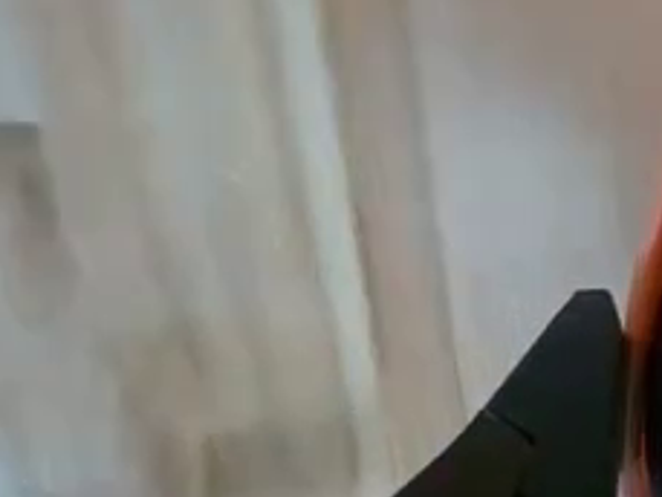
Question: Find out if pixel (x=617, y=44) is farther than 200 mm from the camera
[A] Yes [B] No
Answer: B

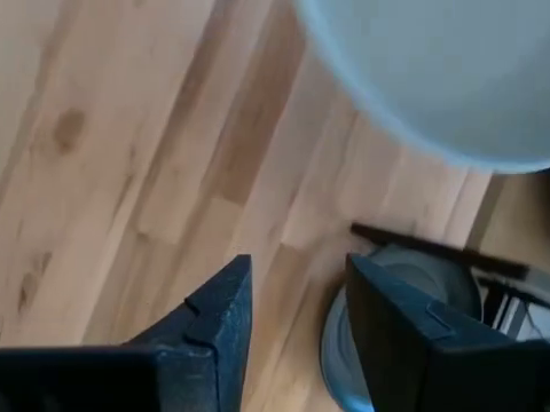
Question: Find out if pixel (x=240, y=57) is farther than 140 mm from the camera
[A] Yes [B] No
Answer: A

